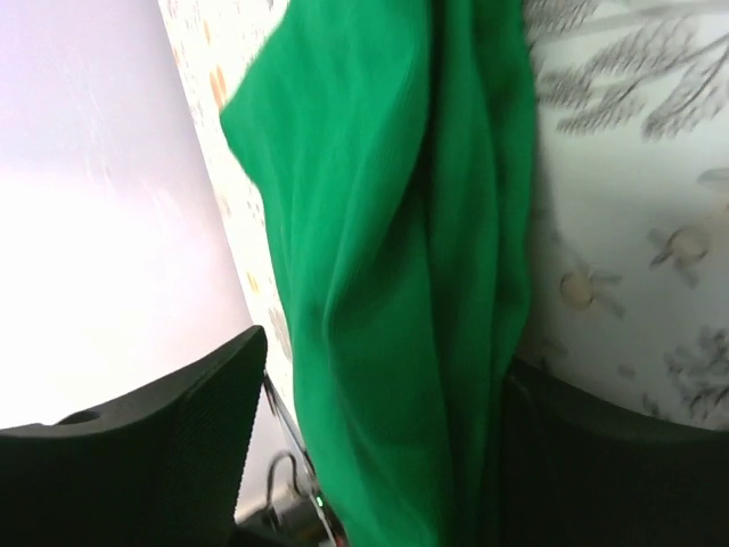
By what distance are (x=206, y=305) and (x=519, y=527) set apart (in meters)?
0.725

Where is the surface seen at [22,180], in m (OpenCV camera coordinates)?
(-0.461, -0.132, 0.595)

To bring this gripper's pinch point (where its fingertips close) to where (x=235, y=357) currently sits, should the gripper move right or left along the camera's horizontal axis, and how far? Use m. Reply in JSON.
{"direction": "left", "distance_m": 0.032}

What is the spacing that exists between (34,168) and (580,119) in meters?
0.716

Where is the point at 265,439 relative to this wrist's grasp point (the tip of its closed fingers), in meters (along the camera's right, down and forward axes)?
(-0.195, 0.300, 0.736)

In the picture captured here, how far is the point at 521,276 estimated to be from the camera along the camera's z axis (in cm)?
10.4

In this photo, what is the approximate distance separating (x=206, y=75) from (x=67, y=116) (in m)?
0.309

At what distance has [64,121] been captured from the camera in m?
0.596

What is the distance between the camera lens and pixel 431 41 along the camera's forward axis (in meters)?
0.088

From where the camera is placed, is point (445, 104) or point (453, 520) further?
point (453, 520)

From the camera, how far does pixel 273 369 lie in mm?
681

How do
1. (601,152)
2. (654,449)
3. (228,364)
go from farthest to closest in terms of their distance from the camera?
(228,364) > (601,152) > (654,449)

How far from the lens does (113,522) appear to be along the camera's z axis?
0.210ft

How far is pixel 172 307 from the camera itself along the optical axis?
0.728 meters

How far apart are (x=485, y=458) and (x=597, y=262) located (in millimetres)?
55

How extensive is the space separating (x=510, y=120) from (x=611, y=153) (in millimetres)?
23

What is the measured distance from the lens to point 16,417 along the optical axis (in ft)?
2.215

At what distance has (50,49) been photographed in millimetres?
569

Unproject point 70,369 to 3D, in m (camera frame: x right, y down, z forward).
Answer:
(-0.459, 0.142, 0.689)

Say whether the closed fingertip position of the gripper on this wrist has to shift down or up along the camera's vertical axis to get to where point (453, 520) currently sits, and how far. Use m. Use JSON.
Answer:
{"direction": "down", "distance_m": 0.041}

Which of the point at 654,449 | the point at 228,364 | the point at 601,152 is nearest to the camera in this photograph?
the point at 654,449

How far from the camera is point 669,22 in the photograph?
6.8 centimetres

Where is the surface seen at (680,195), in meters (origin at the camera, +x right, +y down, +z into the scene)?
(0.053, -0.014, 0.074)

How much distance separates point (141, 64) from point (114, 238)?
251 millimetres

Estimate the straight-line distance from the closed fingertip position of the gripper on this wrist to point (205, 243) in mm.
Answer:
631

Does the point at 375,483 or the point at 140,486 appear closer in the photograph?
the point at 140,486

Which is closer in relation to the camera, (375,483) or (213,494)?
(213,494)
